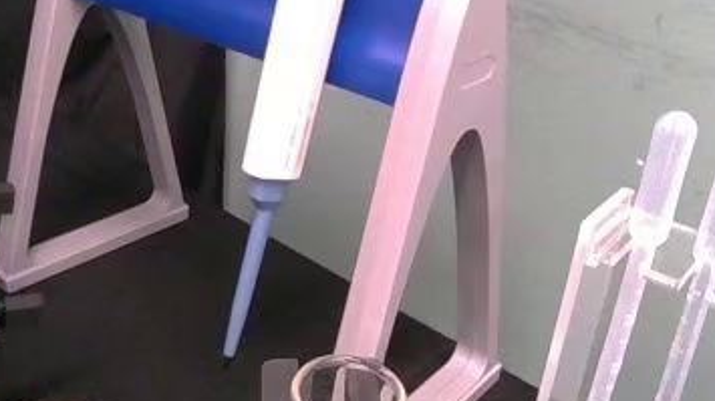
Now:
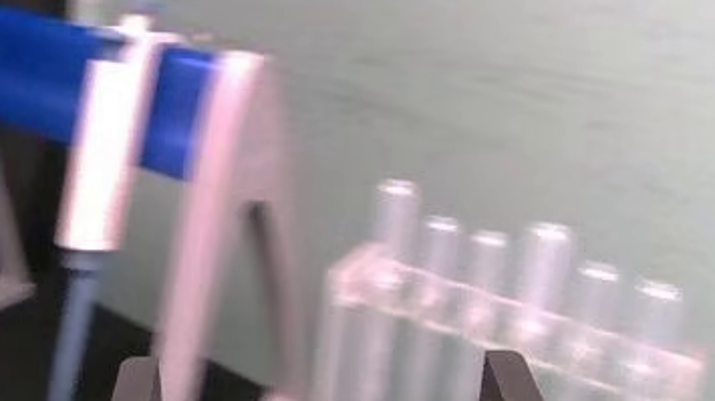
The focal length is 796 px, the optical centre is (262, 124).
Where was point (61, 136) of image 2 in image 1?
[238, 44]
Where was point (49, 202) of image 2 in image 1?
[200, 119]
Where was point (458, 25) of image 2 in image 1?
out of view
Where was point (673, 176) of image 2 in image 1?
out of view
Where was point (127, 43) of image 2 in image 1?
out of view
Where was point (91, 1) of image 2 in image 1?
out of view
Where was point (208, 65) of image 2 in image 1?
out of view
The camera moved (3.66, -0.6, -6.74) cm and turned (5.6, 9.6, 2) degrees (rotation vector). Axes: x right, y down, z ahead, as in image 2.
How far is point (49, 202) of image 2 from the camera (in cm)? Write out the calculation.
Match in image 1: (200, 119)
Lens distortion: small
Corrected for the turn = (200, 119) rotated by (-5.6, -9.6, -2) degrees = (63, 203)
Parallax in x = 63 − 49 = 14 px
Pixels from centre = 63 − 262 = -199 px
Depth = (focal length × move right − pixels from centre × move ahead) ÷ parallax = (796 × 3.66 − (-199) × (-6.74)) ÷ 14 = (2913.36 − 1341.26) ÷ 14 = 1572.1 ÷ 14 = 112.3 cm
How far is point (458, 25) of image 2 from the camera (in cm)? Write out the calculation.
Match in image 1: out of view, so can't triangulate
Depth ≈ 77.1 cm
